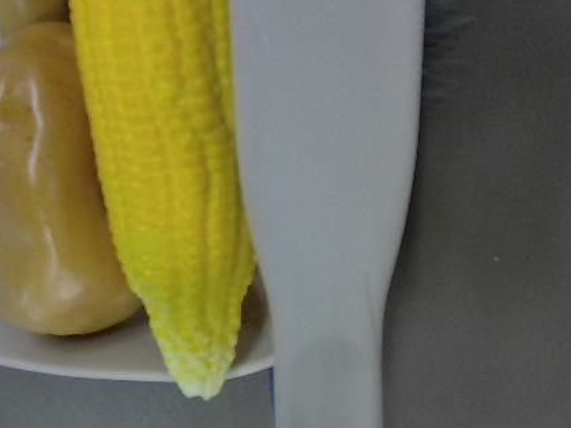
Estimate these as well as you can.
Input: Report the depth value at the corn cob at (162, 138).
A. 10 cm
B. 15 cm
Output: B.
Input: depth of the surface at (455, 6)
A. 16 cm
B. 70 cm
C. 43 cm
D. 27 cm
Output: A.
Input: Tell me how far into the scene the surface at (564, 119) sits, measured from the camera.
A. 33 cm
B. 16 cm
Output: B.
Input: When you look at this picture and think about how far things are from the camera, which would you say is nearer, the surface at (304, 255) or the surface at (160, 166)?
A. the surface at (160, 166)
B. the surface at (304, 255)
Output: B.
Input: What is the true 3D distance from the corn cob at (162, 138) to the surface at (564, 119)?
A. 3 cm
B. 10 cm
C. 17 cm
D. 6 cm
Output: B.
Input: Can you tell how far the surface at (311, 83) is from the camera?
A. 17 cm
B. 11 cm
Output: B.
